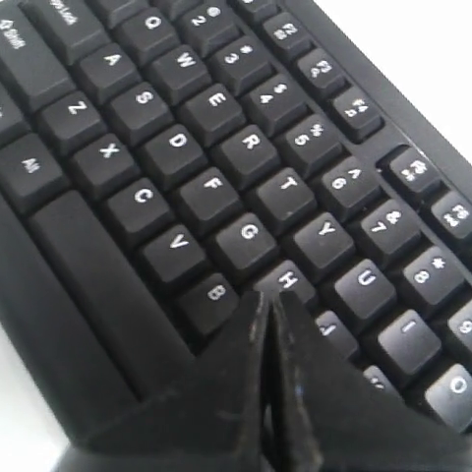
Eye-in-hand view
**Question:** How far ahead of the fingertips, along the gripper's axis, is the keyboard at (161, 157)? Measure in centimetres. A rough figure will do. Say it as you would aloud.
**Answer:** Five centimetres

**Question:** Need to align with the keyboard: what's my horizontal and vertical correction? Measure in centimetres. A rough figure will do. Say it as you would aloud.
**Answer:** Three centimetres to the left, four centimetres up

